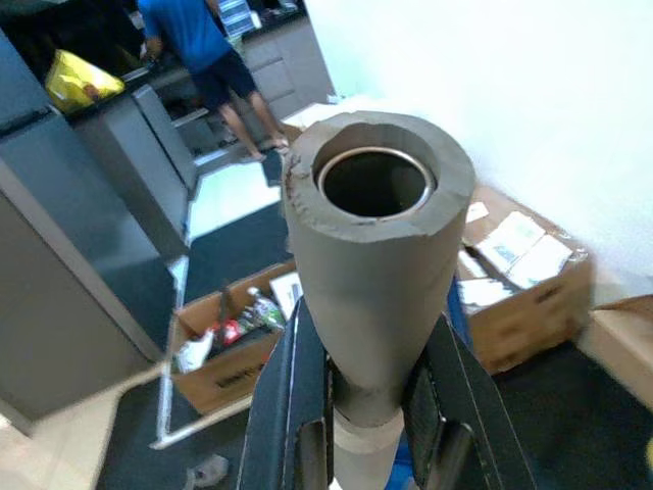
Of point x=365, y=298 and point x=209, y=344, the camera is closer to point x=365, y=298.
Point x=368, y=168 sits 2.7 inches from the camera.
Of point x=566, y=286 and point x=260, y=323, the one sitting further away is point x=260, y=323.
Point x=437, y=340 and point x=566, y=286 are 35.9 inches apart.
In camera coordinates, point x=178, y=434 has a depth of 46.6 inches.
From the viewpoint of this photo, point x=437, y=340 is 3.0 inches away.
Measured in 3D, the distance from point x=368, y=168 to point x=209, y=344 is 51.0 inches.
